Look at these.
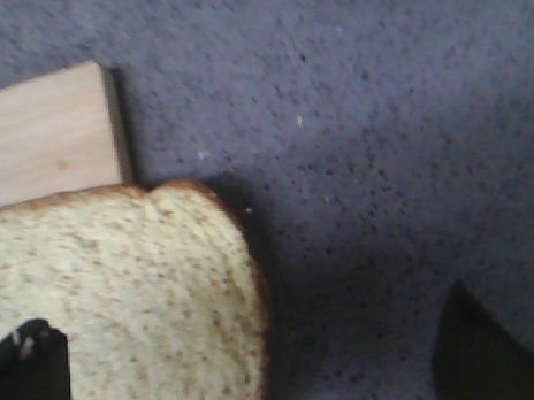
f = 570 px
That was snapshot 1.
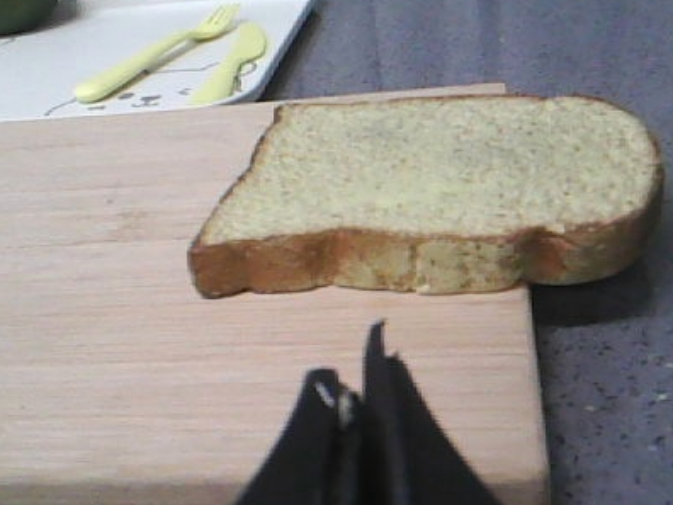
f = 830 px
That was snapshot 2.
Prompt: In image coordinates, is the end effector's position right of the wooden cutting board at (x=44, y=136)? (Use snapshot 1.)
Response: yes

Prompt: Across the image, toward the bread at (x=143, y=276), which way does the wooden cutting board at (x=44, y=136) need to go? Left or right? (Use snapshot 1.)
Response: right

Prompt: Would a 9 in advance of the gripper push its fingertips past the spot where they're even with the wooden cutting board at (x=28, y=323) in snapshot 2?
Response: yes

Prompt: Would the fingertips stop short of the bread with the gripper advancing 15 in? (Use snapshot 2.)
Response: no

